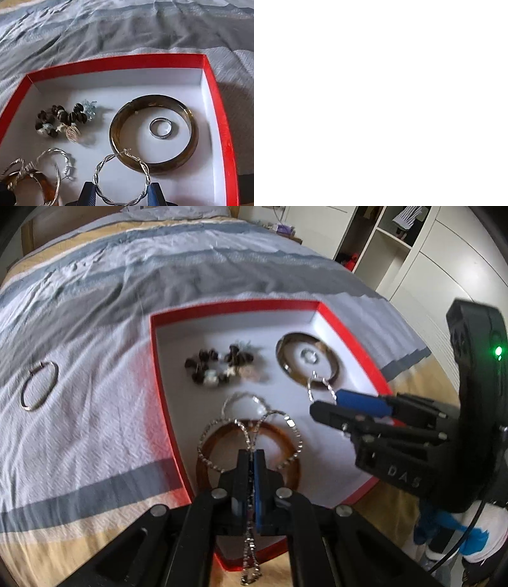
**Determine whether the red box @ (223, 127) is located at a distance greater than 20 centimetres from the camera. Return a boolean.**
false

**Range to the bed @ (147, 18)? Round it. Say it as you would aloud.**
thirty-four centimetres

**Is the point at (110, 28) further away from the camera than the point at (195, 164)? Return a boolean.**
true

**the depth at the point at (56, 171)? Round it. Say it as you would aloud.**
fifteen centimetres

**The point at (109, 145) vs the point at (104, 7): is the first one farther from the camera? Return a boolean.**
false

**What's the length of the vector from the bed @ (147, 18) to the red box @ (223, 127)? Round it. Say it as you would aloud.**
twenty-nine centimetres

**Give me the depth of the point at (84, 145). Round it. Say it as you would aloud.**
sixteen centimetres

